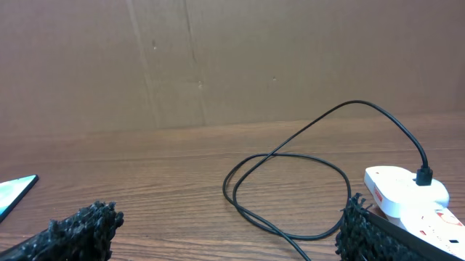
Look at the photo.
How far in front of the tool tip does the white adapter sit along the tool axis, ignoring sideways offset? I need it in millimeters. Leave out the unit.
134

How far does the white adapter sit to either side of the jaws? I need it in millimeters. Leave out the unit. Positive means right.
+207

